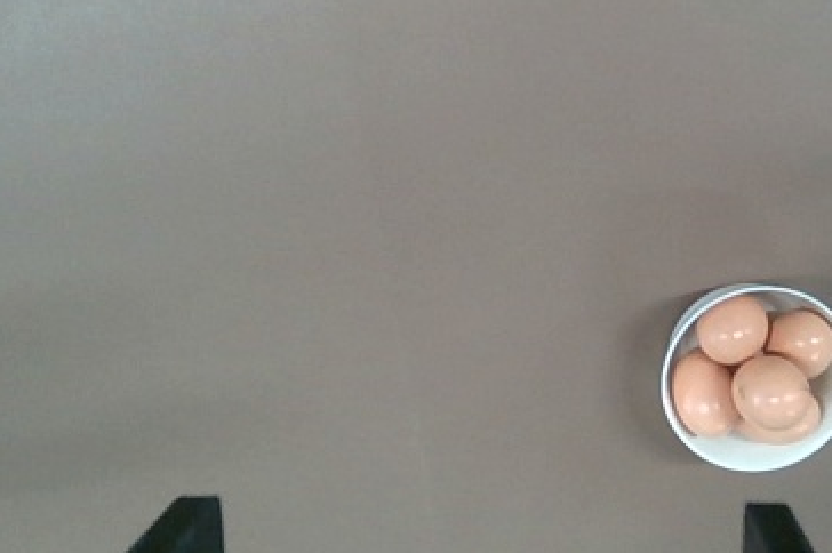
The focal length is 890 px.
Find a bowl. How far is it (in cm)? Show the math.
Position in the image: (734, 453)
Endpoints: (760, 284), (760, 471)
Apparent size = 471 - 284 = 187 px
Actual size ≈ 11.3 cm
Distance = focal length * actual size / apparent size = 890 * 11.3 / 187 = 53.8 cm
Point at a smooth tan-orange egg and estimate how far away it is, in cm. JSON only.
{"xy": [801, 334], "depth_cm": 52.2}
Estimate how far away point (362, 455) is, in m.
0.58
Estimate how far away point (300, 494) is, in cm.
58.0
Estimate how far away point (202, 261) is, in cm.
54.9
